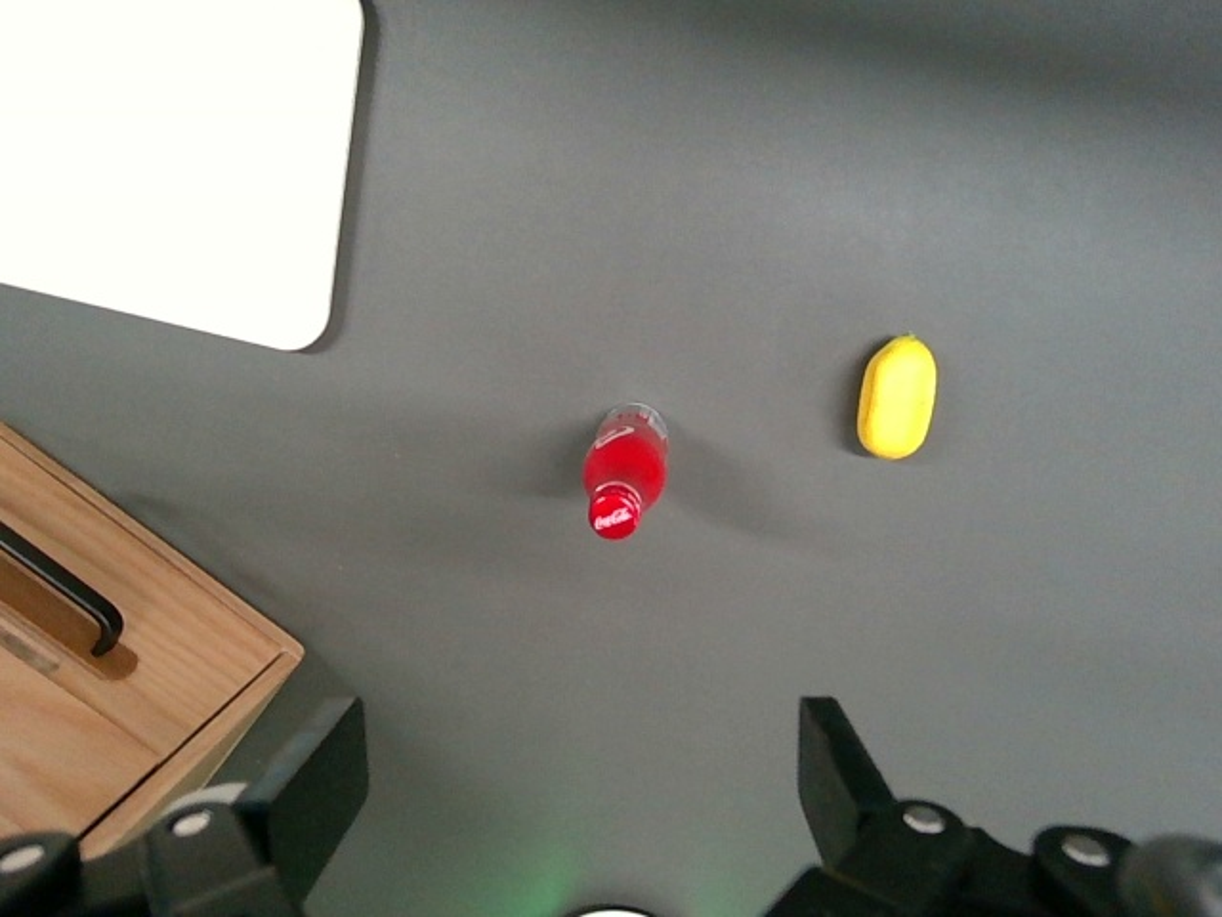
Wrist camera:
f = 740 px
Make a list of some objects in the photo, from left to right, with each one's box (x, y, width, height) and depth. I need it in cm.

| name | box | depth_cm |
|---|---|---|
| white board | [0, 0, 363, 350] | 53.1 |
| wooden drawer box | [0, 424, 302, 432] | 44.7 |
| red soda bottle | [582, 403, 86, 138] | 42.6 |

